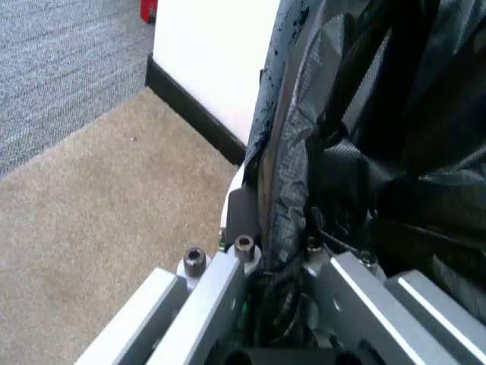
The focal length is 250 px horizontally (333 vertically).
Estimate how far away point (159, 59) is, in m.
0.546
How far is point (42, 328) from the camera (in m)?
0.306
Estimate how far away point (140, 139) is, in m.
0.502
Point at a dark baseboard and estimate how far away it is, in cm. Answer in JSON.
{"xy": [159, 81], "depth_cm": 56.4}
